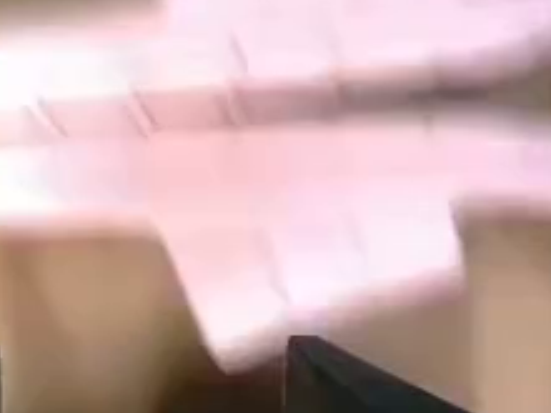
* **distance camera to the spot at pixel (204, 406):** 31.0 cm
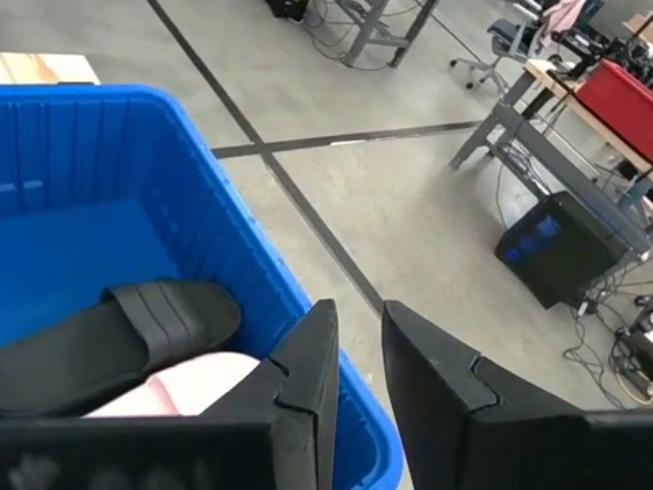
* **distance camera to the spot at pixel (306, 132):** 255.2 cm
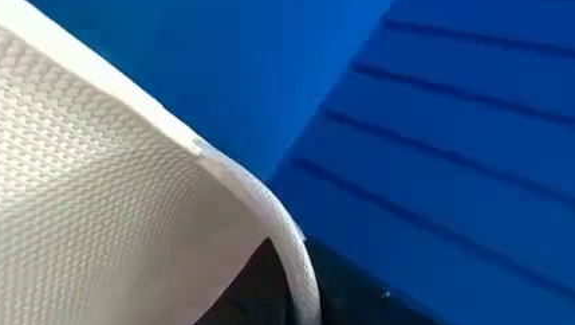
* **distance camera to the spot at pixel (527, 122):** 16.9 cm
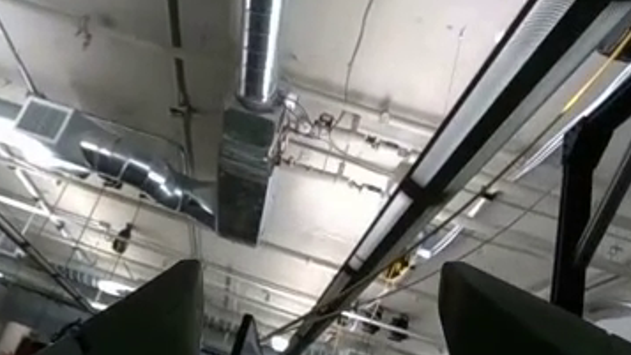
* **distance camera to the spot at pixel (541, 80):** 162.0 cm
